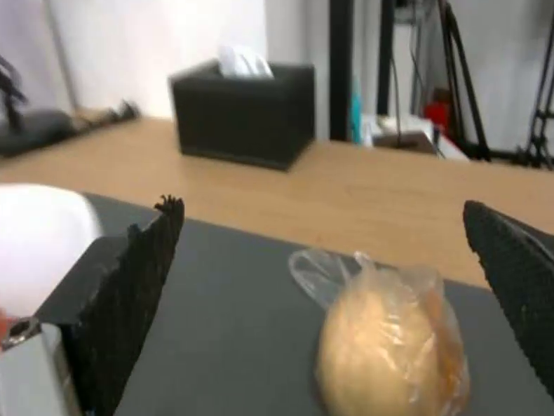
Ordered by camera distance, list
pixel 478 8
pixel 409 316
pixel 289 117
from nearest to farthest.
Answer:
pixel 409 316, pixel 289 117, pixel 478 8

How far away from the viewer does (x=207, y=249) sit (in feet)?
1.199

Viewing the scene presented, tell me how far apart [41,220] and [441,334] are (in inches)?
11.10

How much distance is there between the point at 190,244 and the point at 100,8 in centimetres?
55.9

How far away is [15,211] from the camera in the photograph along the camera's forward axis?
0.271m

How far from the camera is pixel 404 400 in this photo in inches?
6.98

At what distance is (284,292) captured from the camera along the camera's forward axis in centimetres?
30.6

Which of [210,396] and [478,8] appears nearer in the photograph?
[210,396]

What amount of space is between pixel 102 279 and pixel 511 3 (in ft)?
9.302

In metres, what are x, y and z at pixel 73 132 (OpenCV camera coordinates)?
(-0.391, -0.110, 0.682)

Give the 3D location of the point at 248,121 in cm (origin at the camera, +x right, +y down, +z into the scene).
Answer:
(-4.1, -9.6, 50.5)

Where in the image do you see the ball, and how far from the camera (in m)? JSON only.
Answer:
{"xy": [389, 350], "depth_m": 0.183}

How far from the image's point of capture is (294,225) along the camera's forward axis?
386 mm

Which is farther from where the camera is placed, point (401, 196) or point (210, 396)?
point (401, 196)

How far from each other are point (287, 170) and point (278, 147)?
0.028 m

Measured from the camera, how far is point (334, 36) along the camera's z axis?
686mm

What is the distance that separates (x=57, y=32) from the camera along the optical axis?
2.618ft

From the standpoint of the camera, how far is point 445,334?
192 mm
